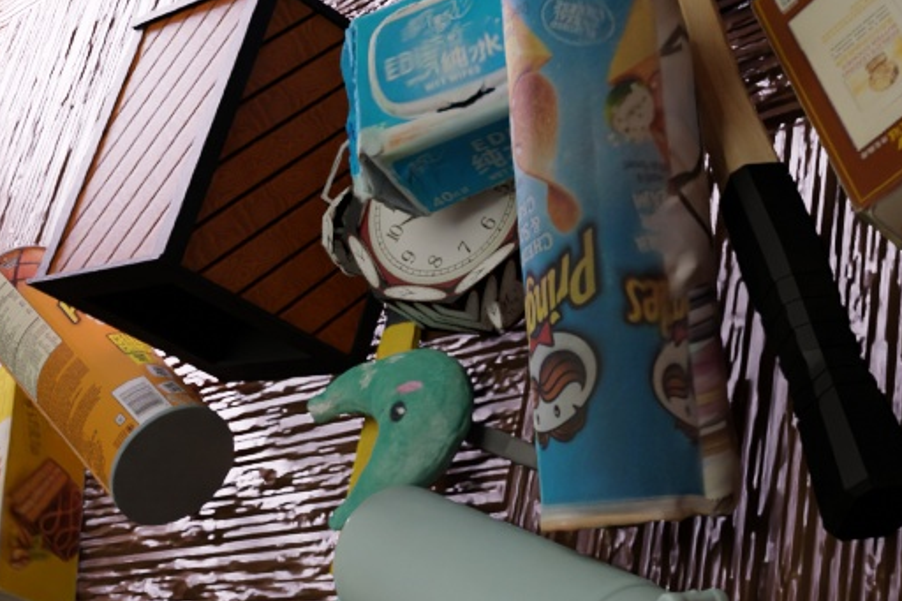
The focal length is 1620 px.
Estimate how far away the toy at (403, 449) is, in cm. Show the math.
Opposite edges: (453, 357), (332, 528)
Real span ≈ 9.9 cm
Span in pixels = √((453 - 332)² + (528 - 357)²) = 209 px
Distance = focal length · real span / span in pixels = 1620 · 9.9 / 209 = 76.7 cm
